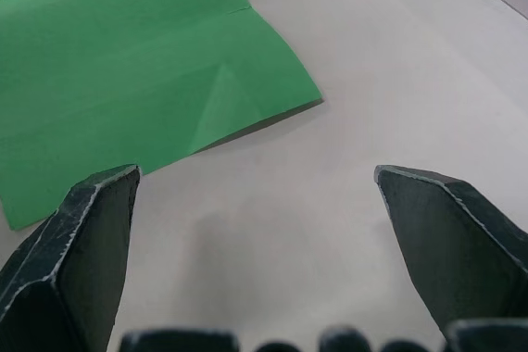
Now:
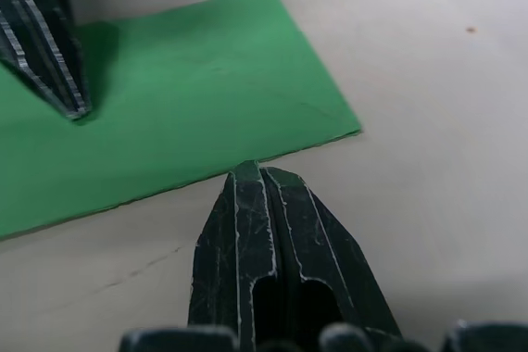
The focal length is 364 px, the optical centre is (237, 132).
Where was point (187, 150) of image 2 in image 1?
[153, 21]
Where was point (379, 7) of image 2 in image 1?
out of view
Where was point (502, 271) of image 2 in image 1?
[323, 55]
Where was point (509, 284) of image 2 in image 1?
[325, 59]
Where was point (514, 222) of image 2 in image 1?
[333, 33]
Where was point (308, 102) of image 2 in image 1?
out of view
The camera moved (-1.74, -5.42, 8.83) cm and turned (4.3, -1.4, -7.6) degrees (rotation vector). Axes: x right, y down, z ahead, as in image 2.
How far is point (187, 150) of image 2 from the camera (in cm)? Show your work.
Match in image 1: (153, 21)
Lens distortion: small
Corrected for the turn = (153, 21) rotated by (-4.3, 1.4, 7.6) degrees = (177, 41)
Shift in y = 41 - 150 = -109 px
Pixels from centre = 41 - 132 = -91 px
Depth = (focal length * move down - pixels from centre * move ahead) / shift = (364 * (-5.42) - (-91) * 8.83) / (-109) = (-1972.88 - (-803.53)) / (-109) = -1169.35 / (-109) = 10.7 cm
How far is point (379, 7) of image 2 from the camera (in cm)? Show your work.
Match in image 1: out of view, so can't triangulate
Depth: about 15.0 cm
